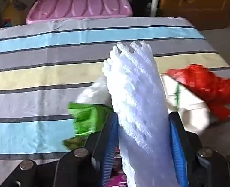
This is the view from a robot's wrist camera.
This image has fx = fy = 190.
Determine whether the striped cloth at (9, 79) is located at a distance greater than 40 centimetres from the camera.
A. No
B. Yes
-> A.
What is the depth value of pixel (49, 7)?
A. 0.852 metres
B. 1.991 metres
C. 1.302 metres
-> A.
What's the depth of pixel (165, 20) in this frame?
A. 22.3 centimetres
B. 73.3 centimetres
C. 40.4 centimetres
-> C.
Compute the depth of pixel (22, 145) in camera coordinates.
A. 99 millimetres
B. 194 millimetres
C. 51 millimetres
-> B.
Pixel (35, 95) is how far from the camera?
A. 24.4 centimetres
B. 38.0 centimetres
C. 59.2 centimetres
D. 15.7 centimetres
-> A.
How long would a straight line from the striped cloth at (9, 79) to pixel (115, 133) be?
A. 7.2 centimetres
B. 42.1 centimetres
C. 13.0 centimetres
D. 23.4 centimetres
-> D.
